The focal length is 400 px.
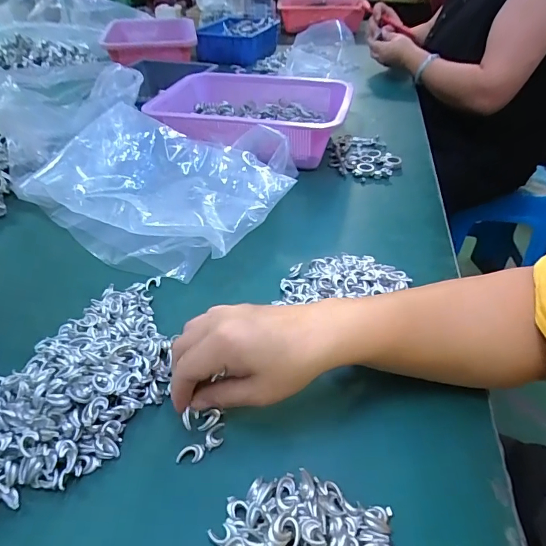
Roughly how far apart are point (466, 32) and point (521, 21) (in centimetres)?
9.9

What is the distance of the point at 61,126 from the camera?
0.57m

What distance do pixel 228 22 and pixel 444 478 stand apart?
1.21 metres

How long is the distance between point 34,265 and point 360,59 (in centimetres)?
82.9

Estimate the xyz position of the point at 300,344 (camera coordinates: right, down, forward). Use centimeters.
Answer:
(1.8, 4.7, 26.3)

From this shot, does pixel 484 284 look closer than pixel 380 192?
Yes

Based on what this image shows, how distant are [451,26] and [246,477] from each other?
92.1 cm

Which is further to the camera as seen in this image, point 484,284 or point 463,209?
point 463,209

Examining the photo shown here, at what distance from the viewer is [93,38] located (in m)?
1.10

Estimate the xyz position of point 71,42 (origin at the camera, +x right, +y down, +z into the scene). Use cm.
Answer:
(-55.1, -63.2, 109.7)

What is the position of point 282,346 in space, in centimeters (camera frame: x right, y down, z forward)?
(0.6, 4.8, 26.0)

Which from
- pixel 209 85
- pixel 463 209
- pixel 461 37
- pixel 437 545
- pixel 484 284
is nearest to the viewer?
pixel 437 545

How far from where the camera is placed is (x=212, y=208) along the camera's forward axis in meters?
0.43

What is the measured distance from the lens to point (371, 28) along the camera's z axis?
899mm

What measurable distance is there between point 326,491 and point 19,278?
38.2 centimetres

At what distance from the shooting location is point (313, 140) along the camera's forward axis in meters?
0.56

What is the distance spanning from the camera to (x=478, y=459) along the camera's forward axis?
0.918ft

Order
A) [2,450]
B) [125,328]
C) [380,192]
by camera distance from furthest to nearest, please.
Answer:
1. [380,192]
2. [125,328]
3. [2,450]

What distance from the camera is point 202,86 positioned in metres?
0.71

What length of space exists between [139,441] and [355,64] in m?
0.90

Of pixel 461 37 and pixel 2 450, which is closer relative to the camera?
pixel 2 450

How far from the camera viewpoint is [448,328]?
10.93 inches

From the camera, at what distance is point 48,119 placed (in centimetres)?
55.9
